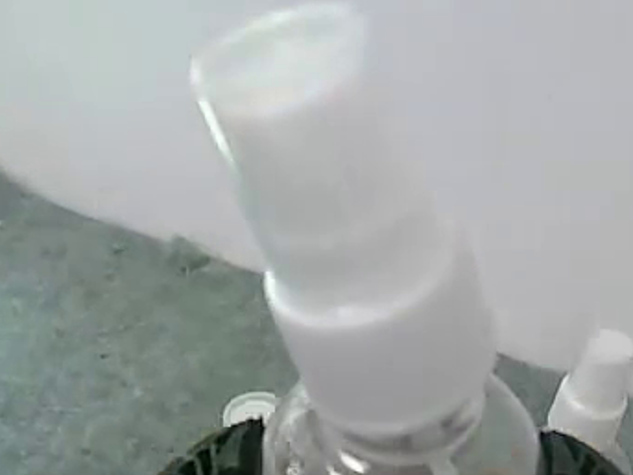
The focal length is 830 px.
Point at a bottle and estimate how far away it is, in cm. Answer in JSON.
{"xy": [587, 409], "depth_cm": 30.2}
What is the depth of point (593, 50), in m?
0.456
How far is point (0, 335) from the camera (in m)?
0.533
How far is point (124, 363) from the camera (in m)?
0.513
